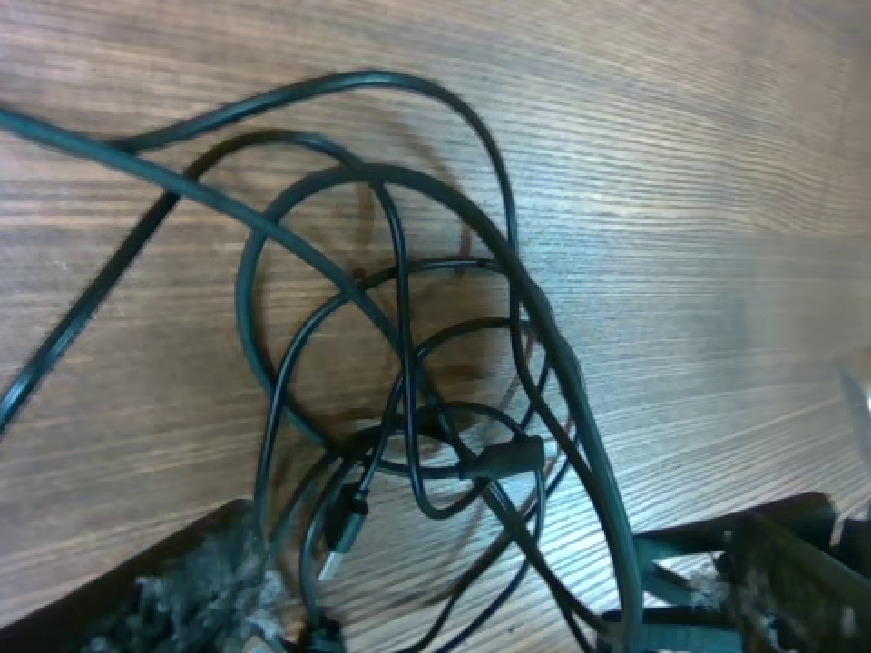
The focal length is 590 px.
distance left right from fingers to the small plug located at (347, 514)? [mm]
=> 48 to the left
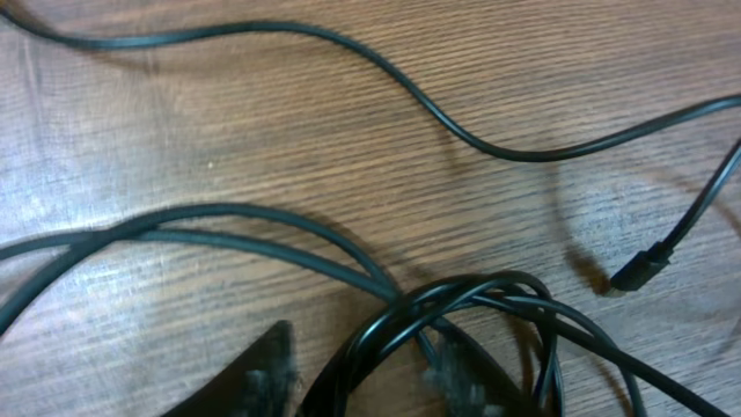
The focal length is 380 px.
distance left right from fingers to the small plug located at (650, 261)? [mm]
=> 97 to the right
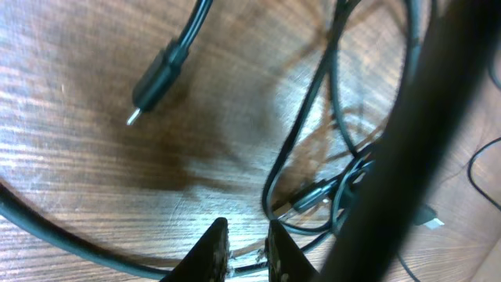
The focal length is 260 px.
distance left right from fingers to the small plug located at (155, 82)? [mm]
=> 29 to the left
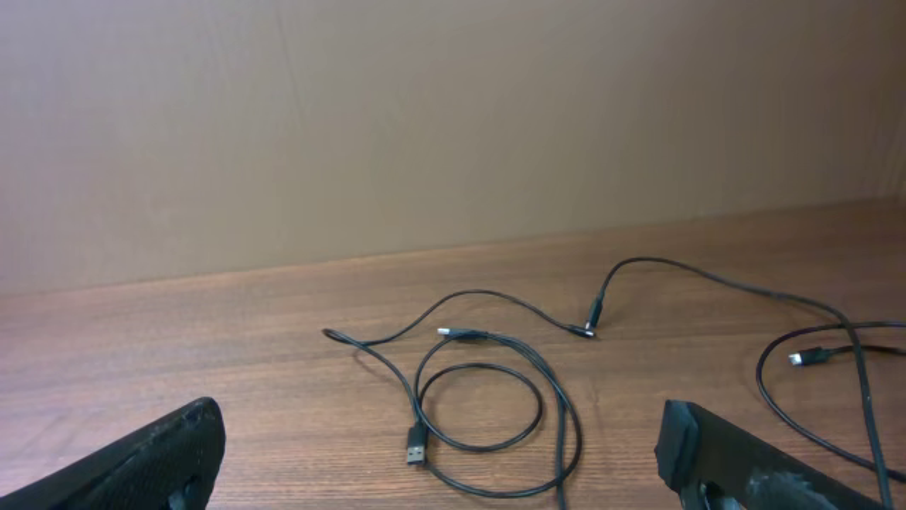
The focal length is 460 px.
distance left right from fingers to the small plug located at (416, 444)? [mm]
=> 23 to the left
